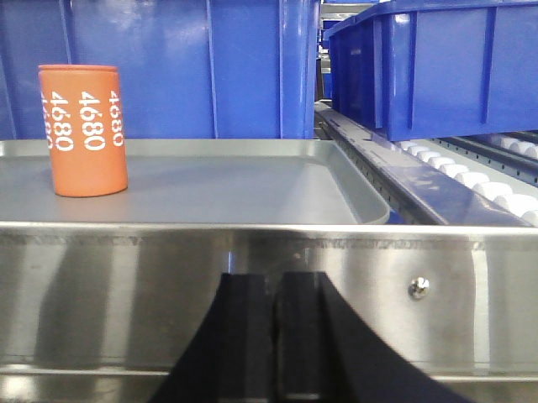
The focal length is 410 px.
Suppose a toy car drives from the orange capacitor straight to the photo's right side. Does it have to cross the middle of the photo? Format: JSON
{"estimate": "yes"}
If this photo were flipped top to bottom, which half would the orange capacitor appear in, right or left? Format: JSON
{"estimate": "left"}
